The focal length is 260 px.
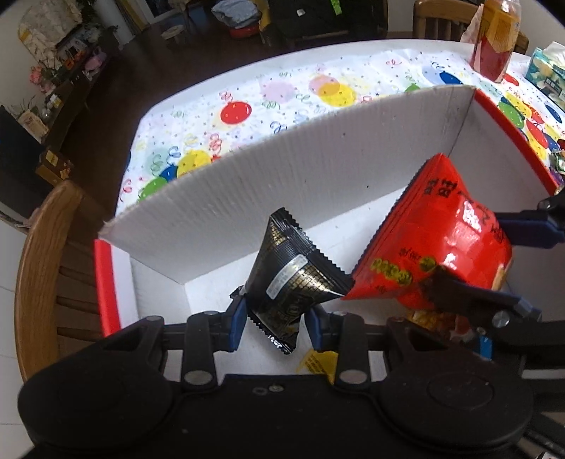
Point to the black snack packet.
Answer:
(286, 282)

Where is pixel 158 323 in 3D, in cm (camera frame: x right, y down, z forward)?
(-4.6, 3.2, 9.1)

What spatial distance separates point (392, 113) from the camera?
0.445 feet

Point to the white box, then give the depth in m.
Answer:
[247, 190], 0.154 m

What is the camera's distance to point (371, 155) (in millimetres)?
164

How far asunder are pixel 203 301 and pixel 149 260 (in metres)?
0.063

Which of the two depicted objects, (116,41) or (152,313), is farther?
(116,41)

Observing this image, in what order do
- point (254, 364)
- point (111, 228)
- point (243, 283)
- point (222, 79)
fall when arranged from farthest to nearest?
point (222, 79)
point (243, 283)
point (254, 364)
point (111, 228)

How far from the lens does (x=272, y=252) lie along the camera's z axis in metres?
0.133

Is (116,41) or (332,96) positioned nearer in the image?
(332,96)

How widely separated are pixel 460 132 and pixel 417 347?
18.2 cm

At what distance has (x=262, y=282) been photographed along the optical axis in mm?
136

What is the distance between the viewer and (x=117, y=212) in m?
0.272

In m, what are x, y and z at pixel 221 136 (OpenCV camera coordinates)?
(-0.066, -0.121, 0.285)

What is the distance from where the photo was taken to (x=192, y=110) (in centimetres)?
32.0

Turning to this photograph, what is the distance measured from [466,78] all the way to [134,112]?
2.045 meters

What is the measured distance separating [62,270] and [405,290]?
1.569 ft

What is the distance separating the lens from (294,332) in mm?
145

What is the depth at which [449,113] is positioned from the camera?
0.475 feet
